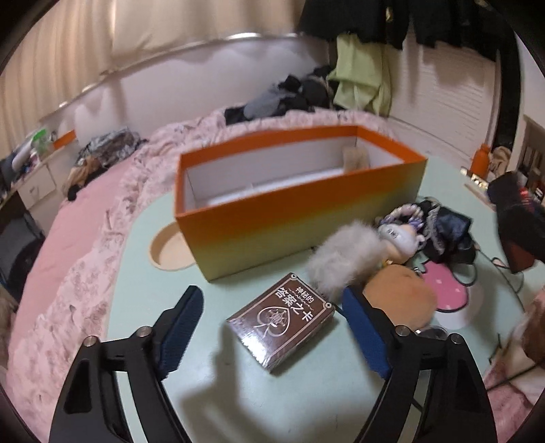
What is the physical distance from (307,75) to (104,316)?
148.6cm

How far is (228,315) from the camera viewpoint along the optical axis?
0.138 m

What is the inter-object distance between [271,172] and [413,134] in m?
0.957

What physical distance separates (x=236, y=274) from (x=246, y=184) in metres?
0.125

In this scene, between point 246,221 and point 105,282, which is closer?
point 246,221

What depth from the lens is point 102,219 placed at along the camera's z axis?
0.500 meters

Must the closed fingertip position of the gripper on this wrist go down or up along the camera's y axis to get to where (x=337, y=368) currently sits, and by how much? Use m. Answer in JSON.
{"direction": "down", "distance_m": 0.047}

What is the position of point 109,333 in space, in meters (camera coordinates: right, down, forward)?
(-0.138, 0.086, 0.124)

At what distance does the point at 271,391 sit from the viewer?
0.097m

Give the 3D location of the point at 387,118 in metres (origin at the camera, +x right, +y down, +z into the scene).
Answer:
(0.621, -0.608, 0.882)

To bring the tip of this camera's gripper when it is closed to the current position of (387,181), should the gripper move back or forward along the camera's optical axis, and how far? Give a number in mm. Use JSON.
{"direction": "forward", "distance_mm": 24}

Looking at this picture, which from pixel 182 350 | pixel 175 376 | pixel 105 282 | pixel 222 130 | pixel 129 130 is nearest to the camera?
pixel 182 350

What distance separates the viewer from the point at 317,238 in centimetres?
17.0

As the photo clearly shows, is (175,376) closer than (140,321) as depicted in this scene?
Yes

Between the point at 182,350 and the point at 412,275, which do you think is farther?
the point at 412,275

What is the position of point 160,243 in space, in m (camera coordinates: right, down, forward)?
(-0.124, 0.012, 0.210)

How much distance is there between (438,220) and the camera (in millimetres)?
135

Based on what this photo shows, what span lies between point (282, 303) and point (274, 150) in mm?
181

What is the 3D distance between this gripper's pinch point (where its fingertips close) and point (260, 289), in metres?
0.025

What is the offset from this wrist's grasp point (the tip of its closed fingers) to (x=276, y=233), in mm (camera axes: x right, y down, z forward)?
(4, -34, 18)

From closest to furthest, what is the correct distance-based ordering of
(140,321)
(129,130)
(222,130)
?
(140,321) < (222,130) < (129,130)

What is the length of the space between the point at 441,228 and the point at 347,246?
3.72 inches

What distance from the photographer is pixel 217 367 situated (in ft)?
0.360

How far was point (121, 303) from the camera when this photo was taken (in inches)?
5.78

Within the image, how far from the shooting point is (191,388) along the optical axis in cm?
9.8

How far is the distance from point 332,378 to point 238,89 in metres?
1.404

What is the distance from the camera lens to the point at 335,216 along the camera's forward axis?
0.159m
